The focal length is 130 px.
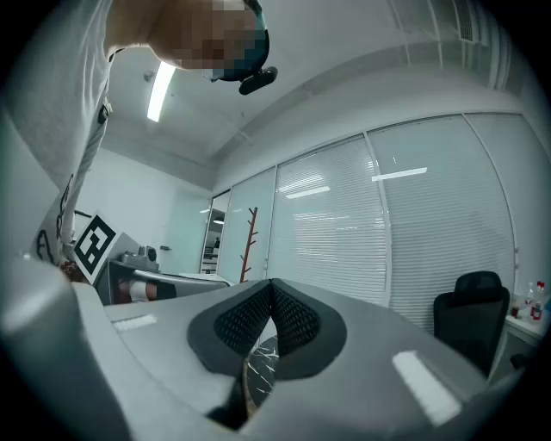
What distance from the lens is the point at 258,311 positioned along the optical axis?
0.276 ft

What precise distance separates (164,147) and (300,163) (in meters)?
3.435

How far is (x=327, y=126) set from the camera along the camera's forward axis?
4.683 ft

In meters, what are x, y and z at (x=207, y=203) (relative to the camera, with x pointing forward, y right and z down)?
(3.427, -1.917, -0.412)

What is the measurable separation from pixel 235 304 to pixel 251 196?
2101 mm

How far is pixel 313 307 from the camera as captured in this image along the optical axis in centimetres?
6.5

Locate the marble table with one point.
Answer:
(259, 366)

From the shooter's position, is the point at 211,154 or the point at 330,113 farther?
the point at 211,154

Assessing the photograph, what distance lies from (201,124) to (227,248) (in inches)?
109.85

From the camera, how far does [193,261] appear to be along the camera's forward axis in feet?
9.828

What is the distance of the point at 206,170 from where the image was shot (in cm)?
340.1

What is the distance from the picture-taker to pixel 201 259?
3.156m

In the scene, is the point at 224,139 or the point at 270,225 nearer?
the point at 270,225

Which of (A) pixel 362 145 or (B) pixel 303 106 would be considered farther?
(B) pixel 303 106

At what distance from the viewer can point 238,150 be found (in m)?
3.052

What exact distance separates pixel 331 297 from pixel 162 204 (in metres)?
3.697

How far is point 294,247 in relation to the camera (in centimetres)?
131.1

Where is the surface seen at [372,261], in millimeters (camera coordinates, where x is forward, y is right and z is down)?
(821, 727, 325)
